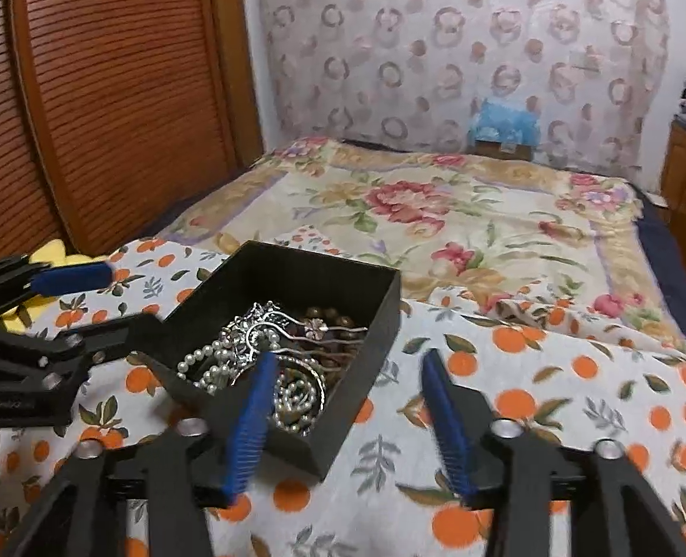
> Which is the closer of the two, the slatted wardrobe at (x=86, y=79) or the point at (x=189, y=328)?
The point at (x=189, y=328).
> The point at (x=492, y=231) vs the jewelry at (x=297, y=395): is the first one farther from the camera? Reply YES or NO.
YES.
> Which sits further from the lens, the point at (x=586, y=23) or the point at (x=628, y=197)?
The point at (x=586, y=23).
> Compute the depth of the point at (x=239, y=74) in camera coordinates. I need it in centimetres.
183.1 centimetres.
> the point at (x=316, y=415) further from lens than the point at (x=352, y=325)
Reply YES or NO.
NO.
